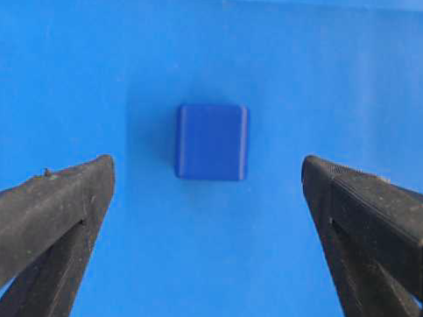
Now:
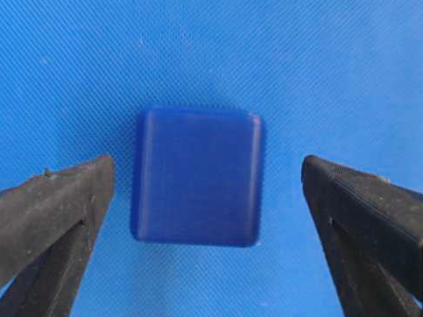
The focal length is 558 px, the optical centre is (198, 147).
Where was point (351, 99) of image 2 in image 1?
[299, 107]
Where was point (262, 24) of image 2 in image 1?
[245, 63]
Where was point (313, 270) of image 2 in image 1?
[279, 210]
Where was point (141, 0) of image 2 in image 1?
[174, 51]
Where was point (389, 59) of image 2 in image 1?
[321, 83]
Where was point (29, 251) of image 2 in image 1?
on the gripper
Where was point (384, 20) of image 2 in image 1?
[318, 59]
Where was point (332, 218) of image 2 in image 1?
on the gripper
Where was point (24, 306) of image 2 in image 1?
on the gripper
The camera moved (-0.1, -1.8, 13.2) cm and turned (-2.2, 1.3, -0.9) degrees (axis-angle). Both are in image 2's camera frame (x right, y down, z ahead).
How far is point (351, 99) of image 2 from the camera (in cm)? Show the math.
In image 1: (299, 107)
Lens distortion: small
Corrected for the turn = (299, 107) rotated by (2.2, -1.3, 0.9) degrees = (287, 87)
Shift in x = 287 - 351 = -64 px
Pixels from centre = 287 - 198 = 89 px
Depth = (focal length * move right - pixels from centre * move ahead) / shift = (558 * (-0.1) - 89 * 13.2) / (-64) = (-55.8 - 1174.8) / (-64) = -1230.6 / (-64) = 19.2 cm
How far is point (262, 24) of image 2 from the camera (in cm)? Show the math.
In image 1: (245, 63)
Lens distortion: small
Corrected for the turn = (245, 63) rotated by (2.2, -1.3, 0.9) degrees = (234, 42)
Shift in x = 234 - 262 = -28 px
Pixels from centre = 234 - 198 = 36 px
Depth = (focal length * move right - pixels from centre * move ahead) / shift = (558 * (-0.1) - 36 * 13.2) / (-28) = (-55.8 - 475.2) / (-28) = -531 / (-28) = 19.0 cm
